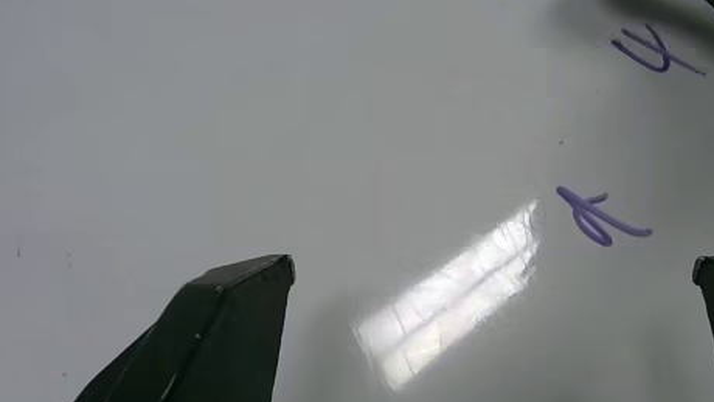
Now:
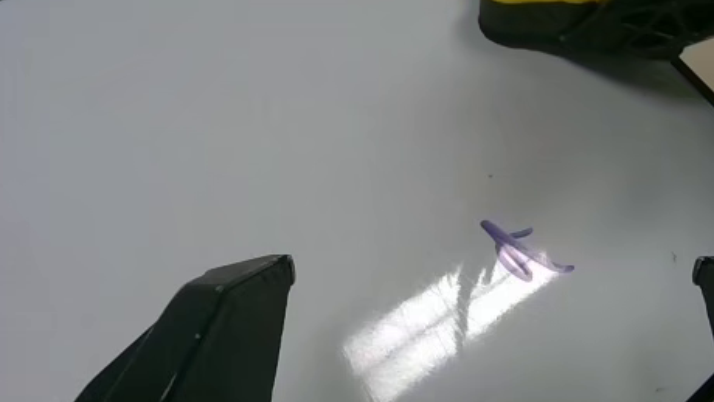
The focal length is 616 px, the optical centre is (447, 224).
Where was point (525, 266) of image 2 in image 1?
[602, 230]
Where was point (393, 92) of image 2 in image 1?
[463, 62]
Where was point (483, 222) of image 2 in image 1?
[558, 188]
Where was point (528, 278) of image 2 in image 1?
[606, 242]
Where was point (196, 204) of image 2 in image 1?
[280, 169]
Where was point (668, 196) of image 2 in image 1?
out of view
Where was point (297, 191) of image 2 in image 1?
[376, 158]
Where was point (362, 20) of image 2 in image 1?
out of view
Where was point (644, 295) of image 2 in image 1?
out of view
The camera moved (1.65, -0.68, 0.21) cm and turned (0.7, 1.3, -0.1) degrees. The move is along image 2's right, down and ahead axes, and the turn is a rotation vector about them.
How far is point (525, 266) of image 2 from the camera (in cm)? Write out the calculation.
Match in image 1: (602, 230)
Lens distortion: small
Without the rotation = (602, 230) rotated by (-0.7, -1.3, 0.1) degrees = (587, 238)
Parallax in x = 587 - 525 = 62 px
Pixels from centre = 587 - 447 = 140 px
Depth = (focal length * move right - pixels from centre * move ahead) / parallax = (616 * 1.65 - 140 * 0.21) / 62 = (1016.4 - 29.4) / 62 = 987 / 62 = 15.9 cm
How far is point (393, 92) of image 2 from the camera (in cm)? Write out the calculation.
Match in image 1: (463, 62)
Lens distortion: small
Without the rotation = (463, 62) rotated by (-0.7, -1.3, 0.1) degrees = (449, 70)
Parallax in x = 449 - 393 = 56 px
Pixels from centre = 449 - 447 = 2 px
Depth = (focal length * move right - pixels from centre * move ahead) / parallax = (616 * 1.65 - 2 * 0.21) / 56 = (1016.4 - 0.42) / 56 = 1015.98 / 56 = 18.1 cm
